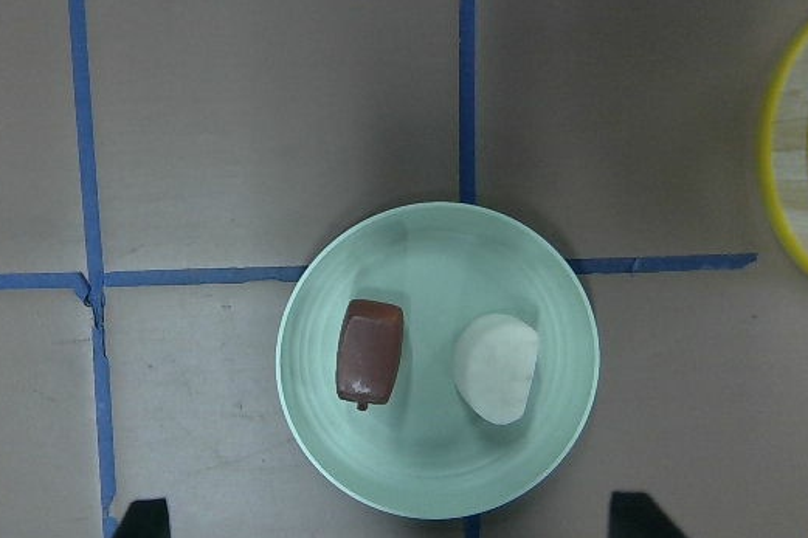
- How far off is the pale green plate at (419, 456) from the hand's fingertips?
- Approximately 31.9 cm.
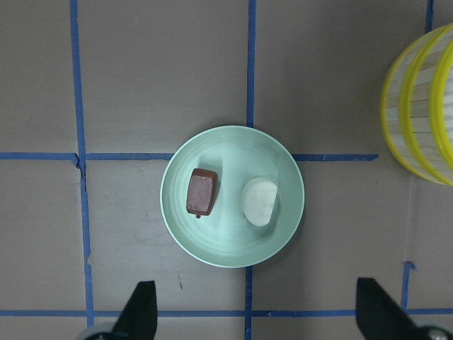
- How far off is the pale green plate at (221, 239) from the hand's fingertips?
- Approximately 32.2 cm.
